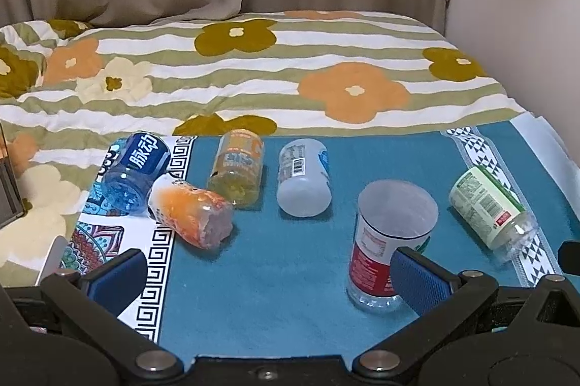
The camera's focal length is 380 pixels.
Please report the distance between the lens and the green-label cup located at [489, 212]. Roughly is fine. about 354 mm
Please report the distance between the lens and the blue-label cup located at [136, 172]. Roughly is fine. about 406 mm
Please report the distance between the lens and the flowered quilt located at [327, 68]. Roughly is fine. about 1023 mm
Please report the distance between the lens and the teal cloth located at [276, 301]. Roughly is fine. about 349 mm
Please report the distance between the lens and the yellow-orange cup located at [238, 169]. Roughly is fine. about 406 mm
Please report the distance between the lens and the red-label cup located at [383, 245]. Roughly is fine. about 265 mm
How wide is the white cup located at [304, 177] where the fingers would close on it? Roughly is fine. about 55 mm
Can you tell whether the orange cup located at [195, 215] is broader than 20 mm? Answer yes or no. yes
